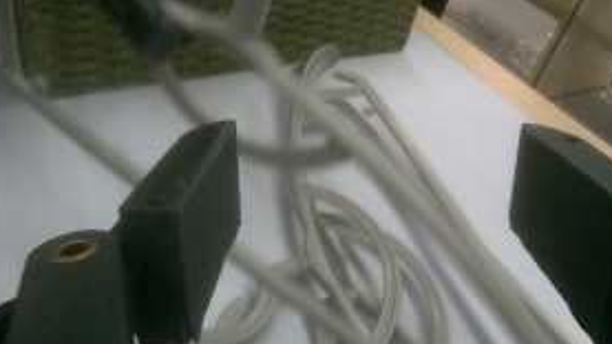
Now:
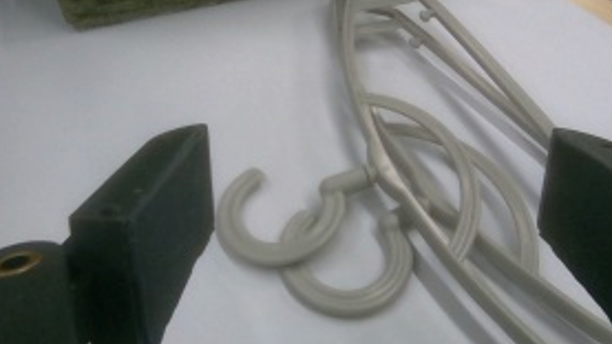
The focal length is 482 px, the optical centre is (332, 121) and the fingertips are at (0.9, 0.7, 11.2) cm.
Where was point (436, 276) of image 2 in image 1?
out of view
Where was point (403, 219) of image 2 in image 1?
[330, 309]
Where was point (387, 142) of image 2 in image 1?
[323, 231]
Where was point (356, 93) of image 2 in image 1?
[298, 182]
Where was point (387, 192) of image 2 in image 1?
[319, 283]
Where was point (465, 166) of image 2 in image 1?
[390, 260]
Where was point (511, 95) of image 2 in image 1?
[434, 191]
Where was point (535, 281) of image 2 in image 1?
out of view
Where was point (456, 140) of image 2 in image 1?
[384, 234]
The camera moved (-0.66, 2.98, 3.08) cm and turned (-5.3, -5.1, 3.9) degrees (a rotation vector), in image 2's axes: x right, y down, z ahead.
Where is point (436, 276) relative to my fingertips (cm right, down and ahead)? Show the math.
In image 1: out of view, so can't triangulate
Depth ~ 23.5 cm
Right of the camera = (x - centre x) * depth / focal length = (436 - 332) * 23.5 / 482 = 5.1 cm
Down from the camera = (y - centre y) * depth / focal length = (276 - 121) * 23.5 / 482 = 7.6 cm
Offset = (right, down, depth) - fingertips = (5.1, 7.6, 23.5) - (0.9, 0.7, 11.2) = (4.2, 6.9, 12.3) cm
Would closing now pinch that exact spot? no
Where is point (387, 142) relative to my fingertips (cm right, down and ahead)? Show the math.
In image 1: (323, 231)
Lens distortion: small
With the camera's turn undone = (323, 231) rotated by (5.3, 5.1, -3.9) degrees = (372, 184)
Disparity in y = 184 - 142 = 42 px
Pixels from centre = 184 - 121 = 63 px
Depth = (focal length * move down - pixels from centre * move ahead) / disparity = (482 * 2.98 - 63 * 3.08) / 42 = (1436.36 - 194.04) / 42 = 1242.32 / 42 = 29.6 cm
Right of the camera = (x - centre x) * depth / focal length = (387 - 332) * 29.6 / 482 = 3.4 cm
Down from the camera = (y - centre y) * depth / focal length = (142 - 121) * 29.6 / 482 = 1.3 cm
Offset = (right, down, depth) - fingertips = (3.4, 1.3, 29.6) - (0.9, 0.7, 11.2) = (2.5, 0.6, 18.4) cm
Would closing now pinch that exact spot? no
